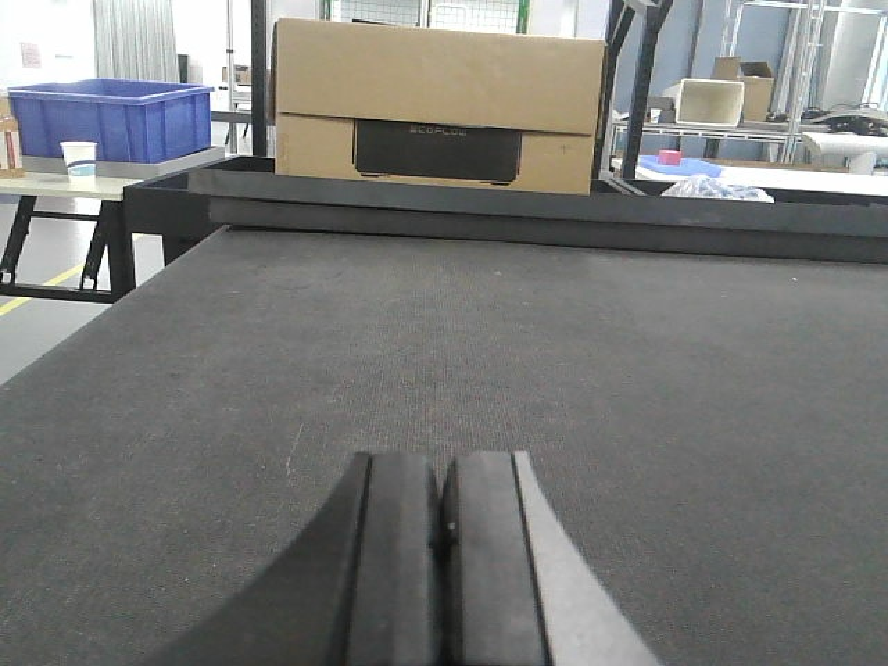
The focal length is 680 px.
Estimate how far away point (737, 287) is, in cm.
82.9
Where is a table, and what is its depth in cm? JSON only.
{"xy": [416, 333], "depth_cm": 62.3}
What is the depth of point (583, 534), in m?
0.363
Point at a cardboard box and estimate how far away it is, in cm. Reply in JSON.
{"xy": [437, 103], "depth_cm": 93.9}
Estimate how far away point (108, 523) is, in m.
0.359
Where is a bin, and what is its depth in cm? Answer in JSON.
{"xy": [111, 117], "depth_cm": 142.8}
